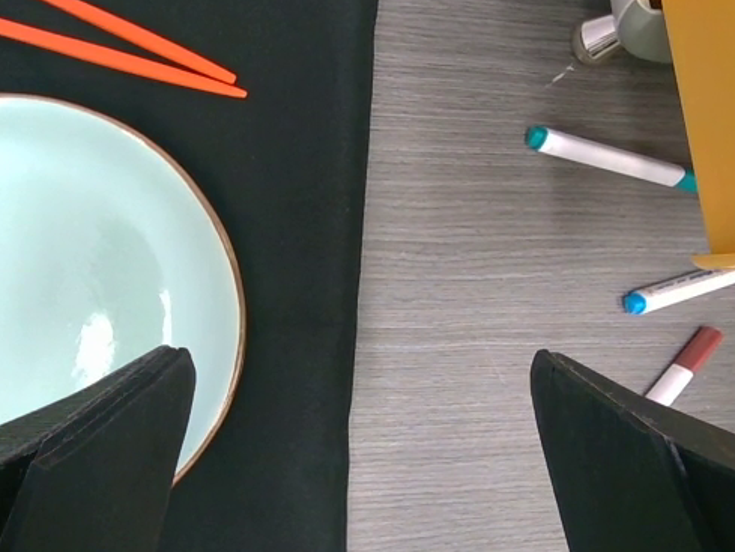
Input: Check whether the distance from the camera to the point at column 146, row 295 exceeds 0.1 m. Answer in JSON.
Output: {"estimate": true}
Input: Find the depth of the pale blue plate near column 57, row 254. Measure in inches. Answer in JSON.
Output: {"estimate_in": 10.8}
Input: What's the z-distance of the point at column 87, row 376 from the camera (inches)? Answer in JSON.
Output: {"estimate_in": 10.8}
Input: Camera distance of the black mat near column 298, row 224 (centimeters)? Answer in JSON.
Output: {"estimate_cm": 29.4}
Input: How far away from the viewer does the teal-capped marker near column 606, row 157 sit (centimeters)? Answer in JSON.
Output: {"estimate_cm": 32.4}
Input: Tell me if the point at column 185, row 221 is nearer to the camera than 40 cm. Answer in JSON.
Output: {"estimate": true}
